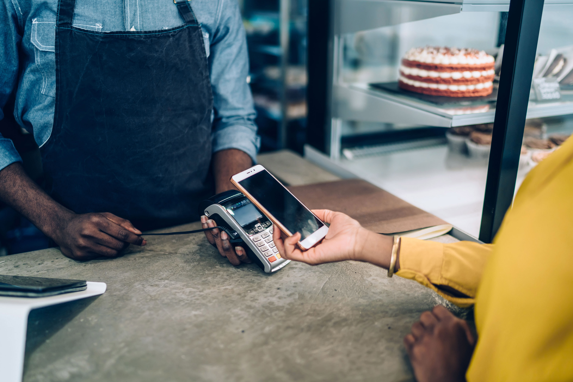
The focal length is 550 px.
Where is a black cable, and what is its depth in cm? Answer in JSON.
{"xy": [191, 231], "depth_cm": 87.0}
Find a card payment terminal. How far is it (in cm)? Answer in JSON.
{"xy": [244, 227], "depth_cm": 80.6}
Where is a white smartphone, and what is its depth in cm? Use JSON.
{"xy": [280, 205], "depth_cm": 76.6}
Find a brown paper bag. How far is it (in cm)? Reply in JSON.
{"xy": [366, 205], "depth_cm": 97.9}
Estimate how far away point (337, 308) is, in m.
0.72
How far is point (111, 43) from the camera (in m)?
0.85
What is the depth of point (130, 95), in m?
0.87
